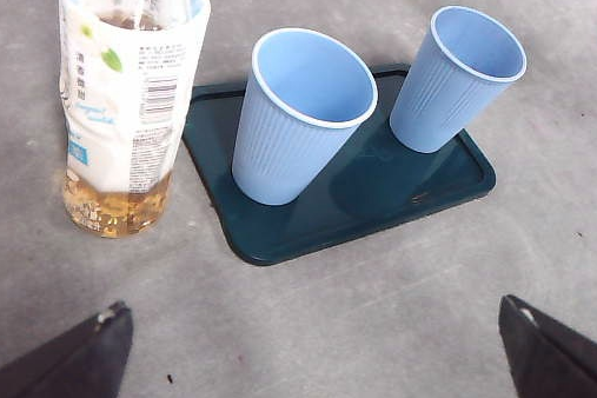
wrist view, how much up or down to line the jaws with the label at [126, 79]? Up 32 mm.
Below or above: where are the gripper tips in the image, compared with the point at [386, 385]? Above.
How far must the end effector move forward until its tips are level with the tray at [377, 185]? 317 mm.
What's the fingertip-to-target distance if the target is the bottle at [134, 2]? 161 mm.
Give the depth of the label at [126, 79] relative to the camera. 235 mm.
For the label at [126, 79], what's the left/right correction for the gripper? Left 85 mm.
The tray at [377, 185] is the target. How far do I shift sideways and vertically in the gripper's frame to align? Right 50 mm, down 87 mm.
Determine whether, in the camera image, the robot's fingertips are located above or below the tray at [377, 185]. Below.
